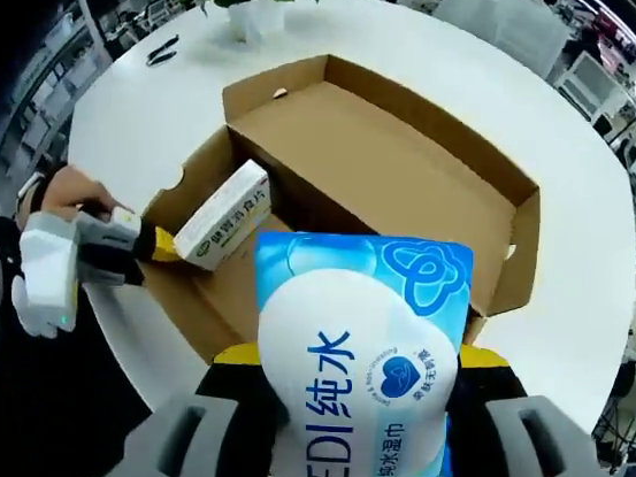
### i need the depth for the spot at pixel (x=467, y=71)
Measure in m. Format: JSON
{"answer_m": 0.364}

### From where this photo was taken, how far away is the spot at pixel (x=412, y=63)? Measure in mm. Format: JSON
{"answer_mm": 371}

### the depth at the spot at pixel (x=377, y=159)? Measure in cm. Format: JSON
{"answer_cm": 20.6}

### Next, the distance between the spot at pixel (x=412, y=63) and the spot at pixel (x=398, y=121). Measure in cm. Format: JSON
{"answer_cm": 27.4}

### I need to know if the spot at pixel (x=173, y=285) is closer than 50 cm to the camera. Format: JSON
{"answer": true}

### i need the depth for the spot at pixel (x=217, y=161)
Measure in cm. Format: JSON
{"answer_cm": 23.5}

